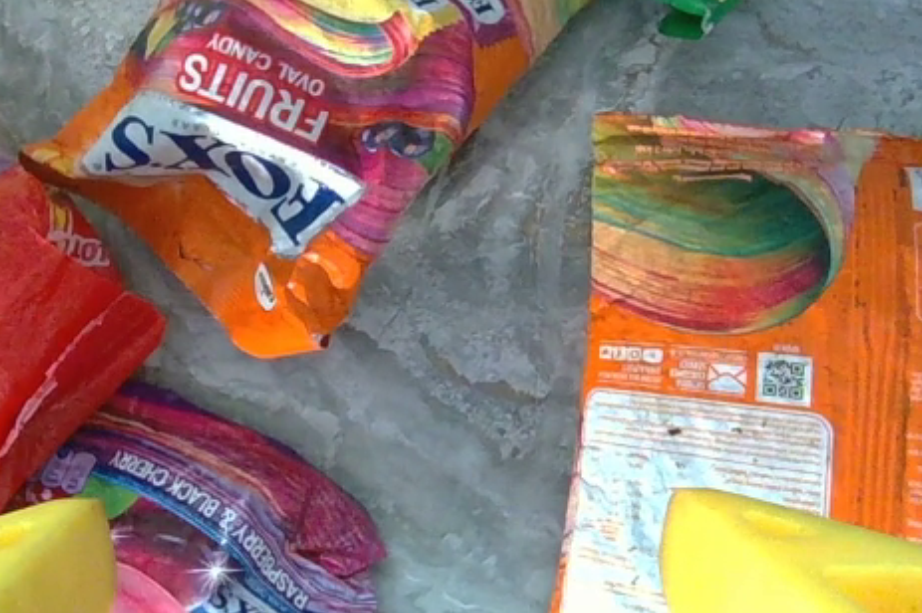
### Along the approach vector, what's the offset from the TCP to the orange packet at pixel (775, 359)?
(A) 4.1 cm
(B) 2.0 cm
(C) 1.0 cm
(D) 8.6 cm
(D)

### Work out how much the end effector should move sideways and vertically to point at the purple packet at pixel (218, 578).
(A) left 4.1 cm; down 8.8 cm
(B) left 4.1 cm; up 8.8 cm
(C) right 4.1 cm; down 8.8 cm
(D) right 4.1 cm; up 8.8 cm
(A)

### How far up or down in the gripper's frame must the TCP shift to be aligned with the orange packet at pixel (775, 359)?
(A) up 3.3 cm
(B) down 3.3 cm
(B)

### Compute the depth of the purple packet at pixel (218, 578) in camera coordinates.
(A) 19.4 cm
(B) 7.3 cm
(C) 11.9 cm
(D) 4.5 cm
(A)

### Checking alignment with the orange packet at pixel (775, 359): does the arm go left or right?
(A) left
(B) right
(B)

